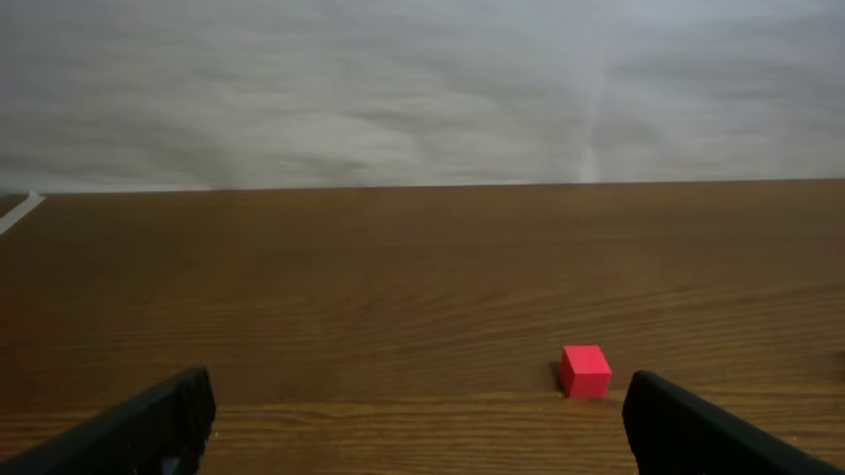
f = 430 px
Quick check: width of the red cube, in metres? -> approximately 0.034 m
